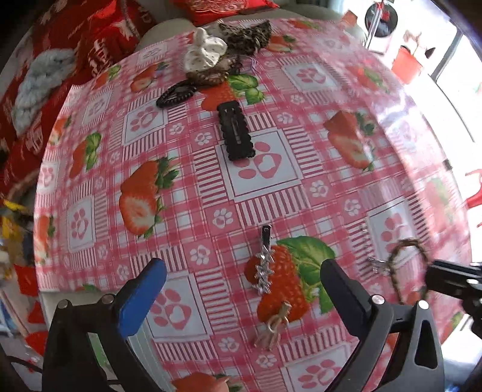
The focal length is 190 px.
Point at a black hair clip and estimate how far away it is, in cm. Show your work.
Location: (235, 131)
Endpoints: (222, 134), (247, 127)
Apparent size = sqrt((247 - 222)^2 + (134 - 127)^2) = 26 px
Actual size: about 2.8 cm
Depth = focal length * actual size / apparent size = 190 * 2.8 / 26 = 20.5 cm
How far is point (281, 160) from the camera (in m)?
0.185
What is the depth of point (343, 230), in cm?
16.3
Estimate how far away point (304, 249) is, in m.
0.162
